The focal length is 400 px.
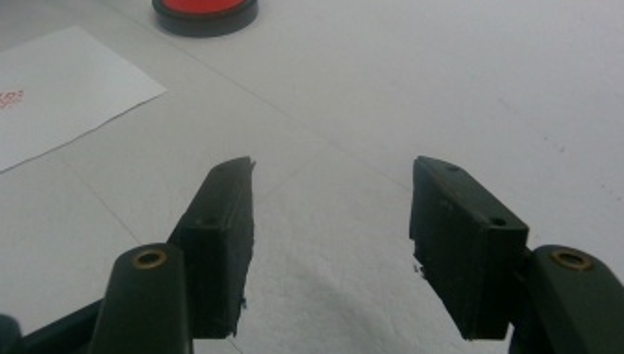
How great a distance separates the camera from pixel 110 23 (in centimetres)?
25.6

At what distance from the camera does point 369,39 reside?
0.818 feet

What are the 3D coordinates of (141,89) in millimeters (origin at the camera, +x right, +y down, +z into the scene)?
(-91, -47, 211)

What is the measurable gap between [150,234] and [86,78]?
4.62 inches

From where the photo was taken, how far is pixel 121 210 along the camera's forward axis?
160 mm

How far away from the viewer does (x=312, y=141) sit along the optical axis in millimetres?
189

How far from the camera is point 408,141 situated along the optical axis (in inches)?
7.53

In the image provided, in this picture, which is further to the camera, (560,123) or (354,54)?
(354,54)

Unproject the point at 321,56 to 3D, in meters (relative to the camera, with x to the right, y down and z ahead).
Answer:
(0.005, -0.071, 0.236)

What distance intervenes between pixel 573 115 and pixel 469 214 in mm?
174

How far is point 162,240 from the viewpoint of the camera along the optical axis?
15.1cm

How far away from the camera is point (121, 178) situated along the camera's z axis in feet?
0.560

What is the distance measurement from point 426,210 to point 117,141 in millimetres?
152

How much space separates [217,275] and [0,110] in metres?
0.195

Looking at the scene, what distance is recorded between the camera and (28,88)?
0.684 ft

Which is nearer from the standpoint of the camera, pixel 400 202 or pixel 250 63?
pixel 400 202

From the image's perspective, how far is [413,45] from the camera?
0.808ft

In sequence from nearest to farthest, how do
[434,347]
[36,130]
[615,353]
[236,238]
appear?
1. [615,353]
2. [236,238]
3. [434,347]
4. [36,130]

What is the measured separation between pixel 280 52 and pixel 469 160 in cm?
12.4

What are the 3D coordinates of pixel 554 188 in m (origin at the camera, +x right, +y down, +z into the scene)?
(0.104, 0.005, 0.175)

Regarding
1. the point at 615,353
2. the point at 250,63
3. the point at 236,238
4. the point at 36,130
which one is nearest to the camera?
the point at 615,353

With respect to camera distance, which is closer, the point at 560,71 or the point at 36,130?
the point at 36,130

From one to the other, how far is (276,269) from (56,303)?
0.076 metres
